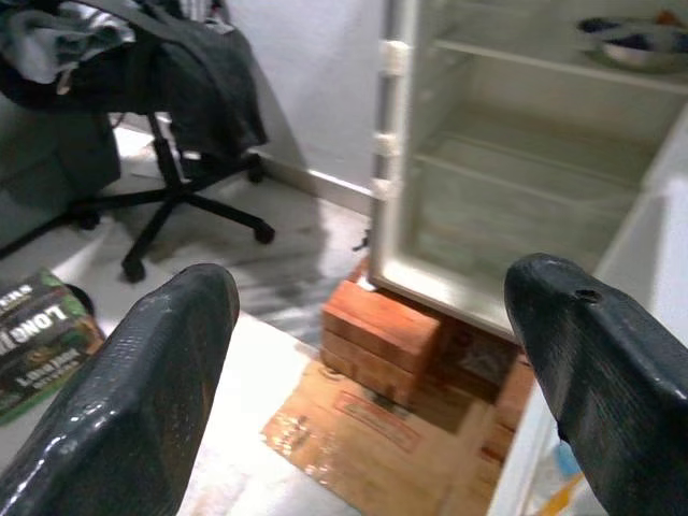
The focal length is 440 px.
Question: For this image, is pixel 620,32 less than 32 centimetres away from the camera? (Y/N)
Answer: N

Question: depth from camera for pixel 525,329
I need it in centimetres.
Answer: 9.2 centimetres

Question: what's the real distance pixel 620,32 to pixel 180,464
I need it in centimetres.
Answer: 70.7 centimetres

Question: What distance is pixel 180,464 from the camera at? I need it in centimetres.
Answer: 7.1 centimetres

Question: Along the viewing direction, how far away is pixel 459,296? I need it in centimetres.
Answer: 82.7 centimetres

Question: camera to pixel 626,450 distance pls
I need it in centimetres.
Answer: 6.3 centimetres

